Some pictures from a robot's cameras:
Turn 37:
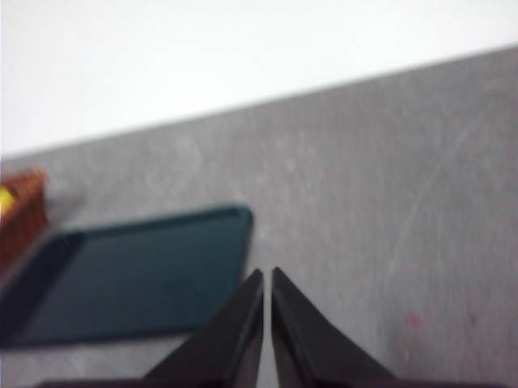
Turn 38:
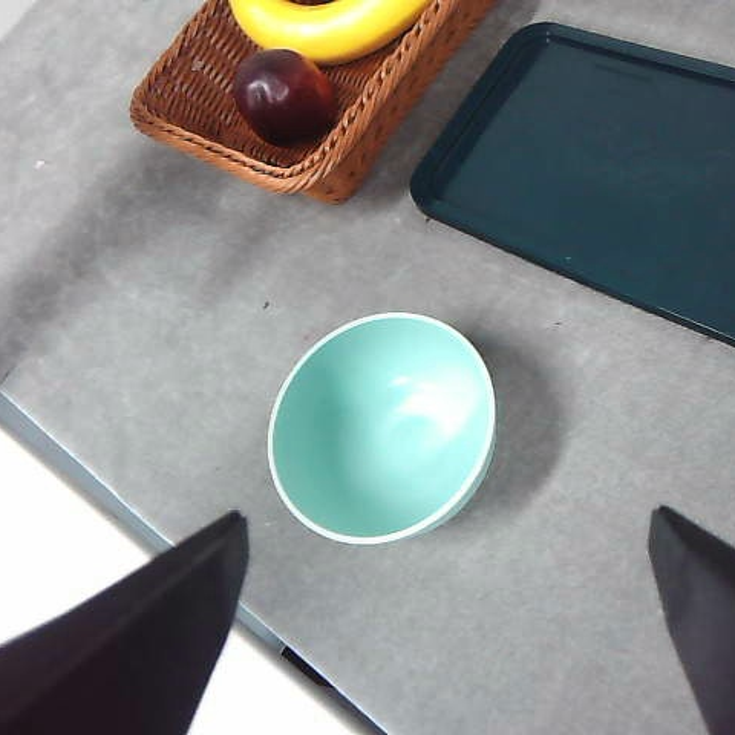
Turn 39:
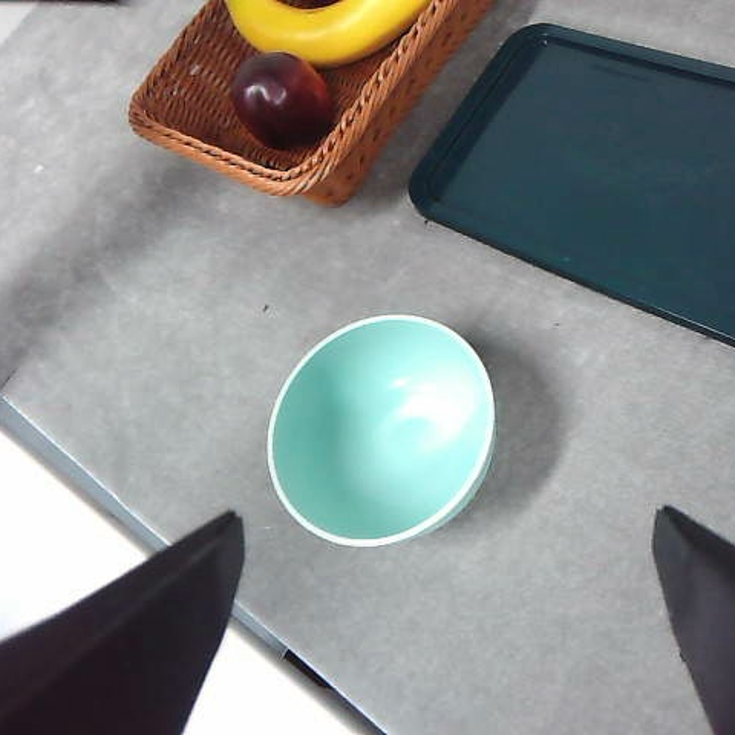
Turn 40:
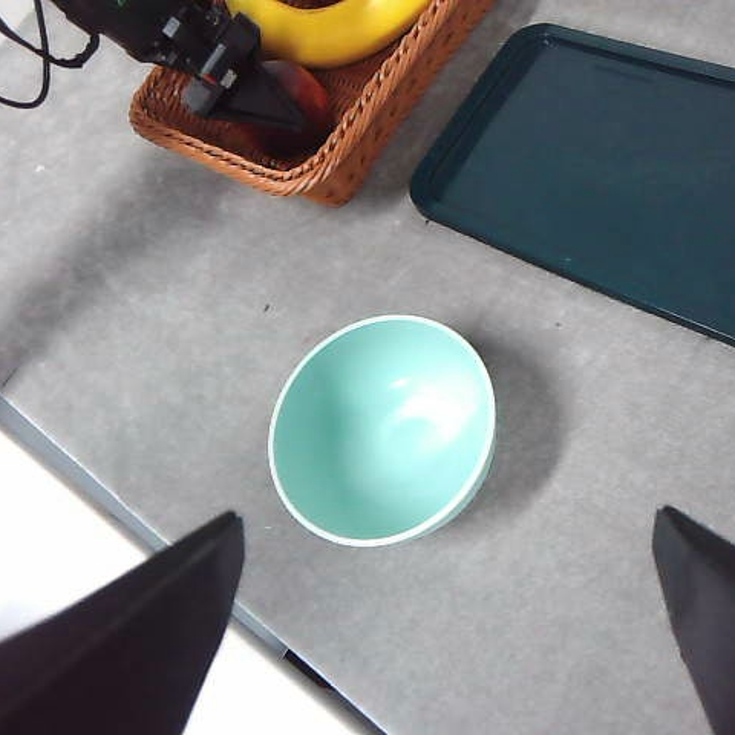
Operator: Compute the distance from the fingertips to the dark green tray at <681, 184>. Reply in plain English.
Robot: Around 33.7 cm to the dark green tray at <681, 184>.
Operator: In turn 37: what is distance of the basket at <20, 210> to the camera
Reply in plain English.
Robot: I'd say 44.7 cm.
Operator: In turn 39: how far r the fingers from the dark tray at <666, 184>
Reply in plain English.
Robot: It measures 33.7 cm.
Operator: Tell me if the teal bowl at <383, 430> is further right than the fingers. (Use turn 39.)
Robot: no
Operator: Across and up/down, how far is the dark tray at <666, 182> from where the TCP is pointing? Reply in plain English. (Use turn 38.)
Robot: 12.7 cm to the right and 2.5 cm up, roughly.
